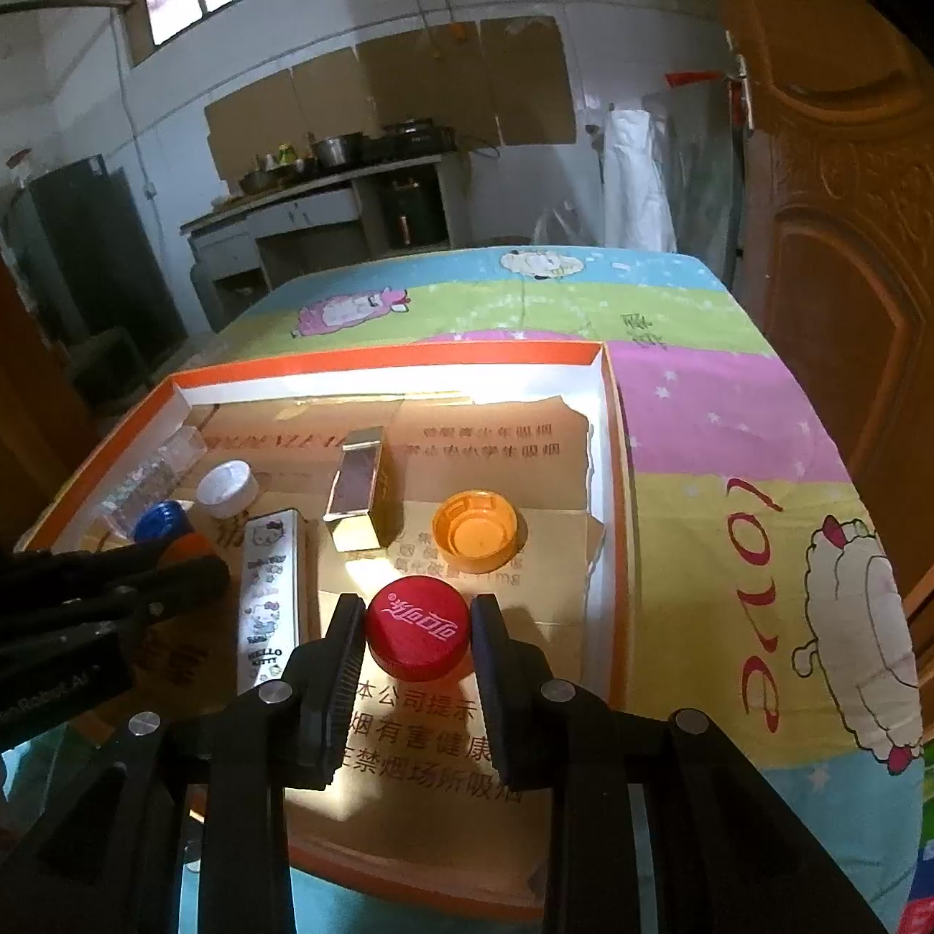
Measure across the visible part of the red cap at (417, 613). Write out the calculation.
True span ≈ 3.1 cm
Edges: (415, 575), (421, 683)
Span in the image = sqrt((421 - 415)^2 + (683 - 575)^2) = 108 px
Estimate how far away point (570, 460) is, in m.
0.183
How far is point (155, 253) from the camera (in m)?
2.139
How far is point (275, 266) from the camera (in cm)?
168.7
